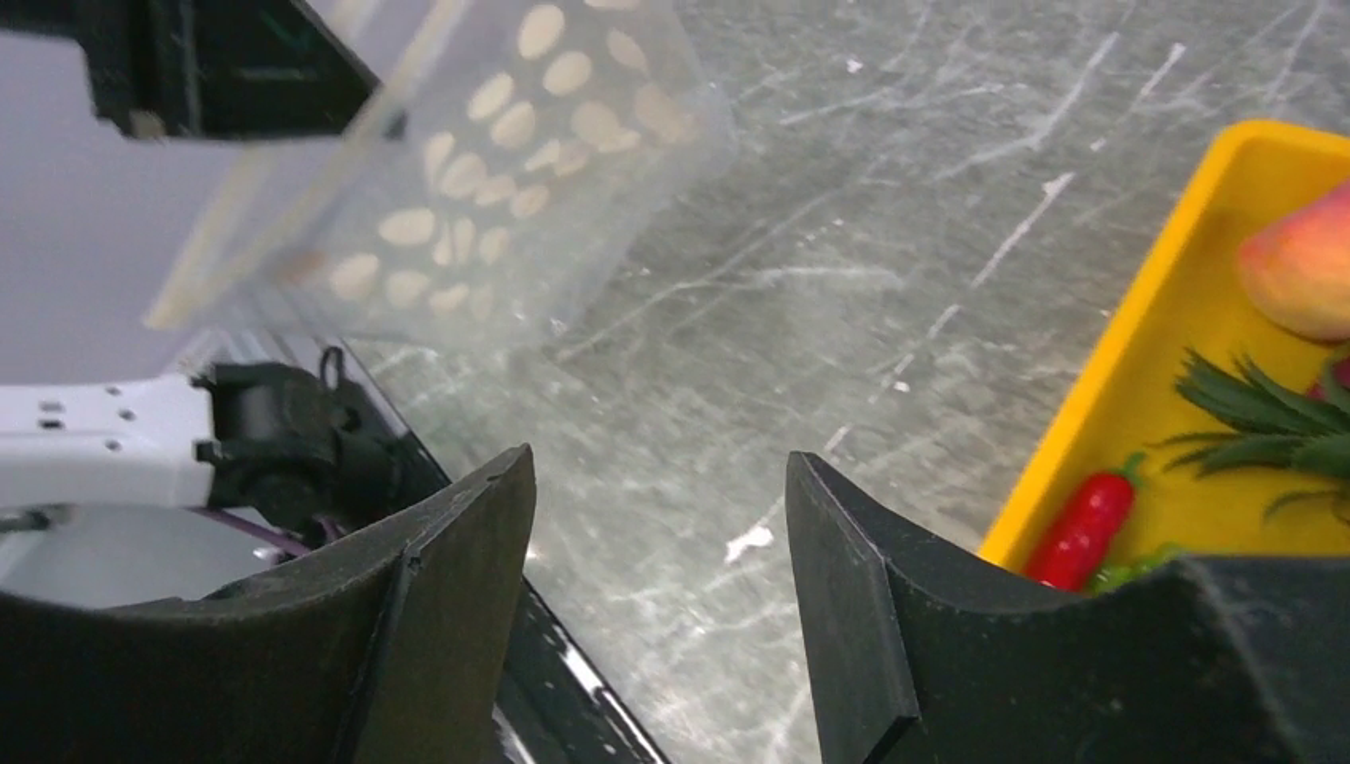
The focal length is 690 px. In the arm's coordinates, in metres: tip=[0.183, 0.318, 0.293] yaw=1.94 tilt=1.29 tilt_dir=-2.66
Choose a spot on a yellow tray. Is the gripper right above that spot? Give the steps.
Yellow tray: at (1272, 166)
Where the gripper would land: (853, 594)
Offset right in the picture: about 0.238 m
Offset up in the picture: about 0.197 m
Picture right, in the arm's axes = (cos(yaw), sin(yaw)) = (cos(1.94), sin(1.94)) = (-0.361, 0.933)
Picture up, in the arm's axes = (-sin(yaw), cos(yaw)) = (-0.933, -0.361)
Move = offset right * picture right + offset up * picture up = 0.238 * (-0.361, 0.933) + 0.197 * (-0.933, -0.361) = (-0.270, 0.151) m
Goal = tip + move = (0.183, 0.318) + (-0.270, 0.151) = (-0.087, 0.469) m
Length of the move = sqrt((-0.270)^2 + 0.151^2) = 0.309 m
Lined up (within 0.02 m)? 0.309 >= 0.02, so no
